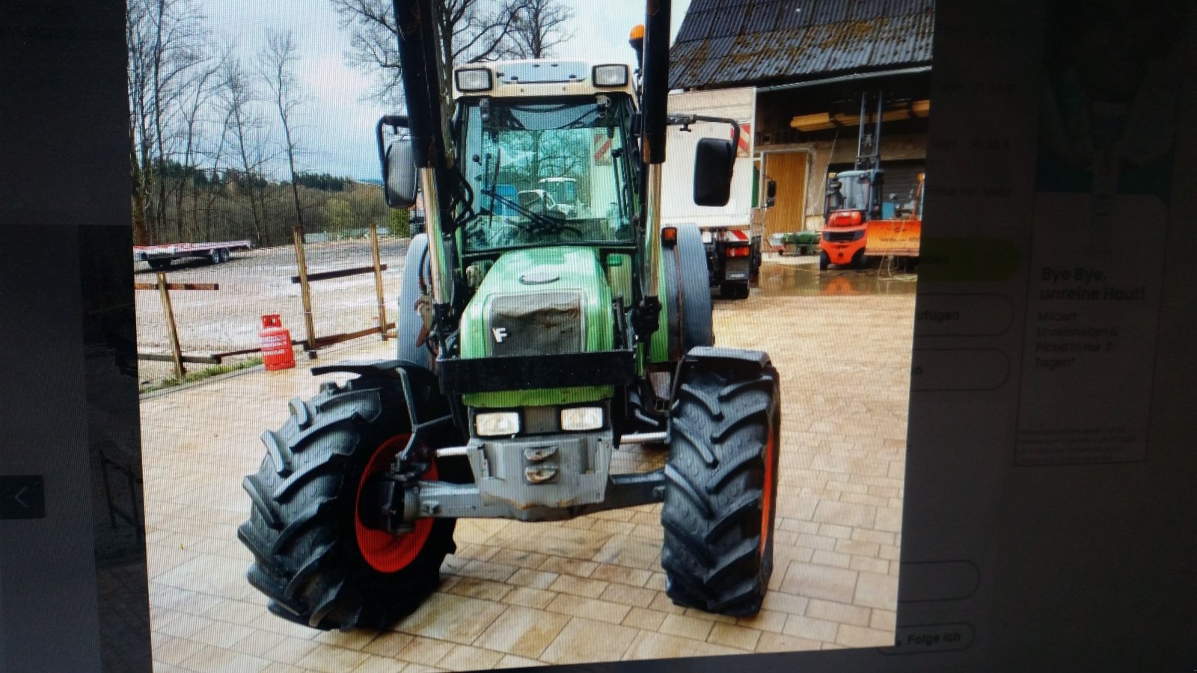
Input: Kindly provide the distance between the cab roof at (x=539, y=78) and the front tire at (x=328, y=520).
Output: approx. 283.5cm
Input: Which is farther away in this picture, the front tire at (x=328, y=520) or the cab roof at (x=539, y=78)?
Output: the cab roof
